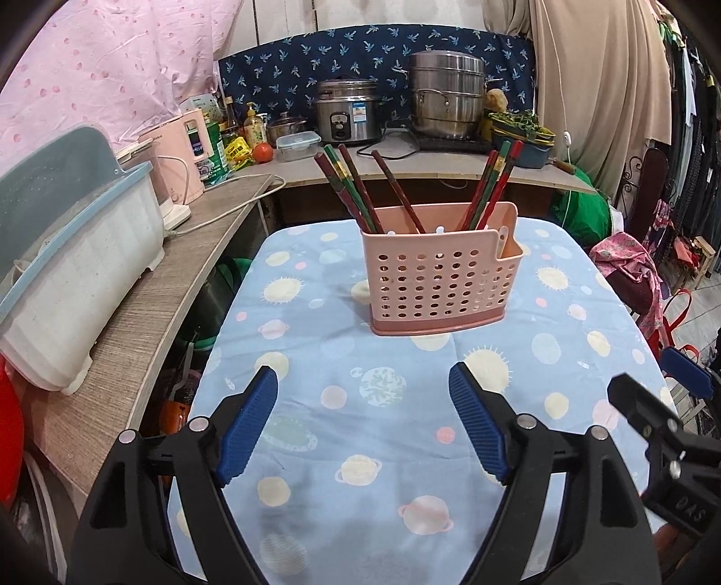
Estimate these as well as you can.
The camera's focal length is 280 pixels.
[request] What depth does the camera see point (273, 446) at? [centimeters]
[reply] 24.8
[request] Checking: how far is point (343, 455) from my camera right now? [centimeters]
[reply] 24.0
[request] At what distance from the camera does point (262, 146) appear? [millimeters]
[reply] 845
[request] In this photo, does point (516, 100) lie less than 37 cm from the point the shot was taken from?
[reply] no
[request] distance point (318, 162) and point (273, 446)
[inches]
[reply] 10.7
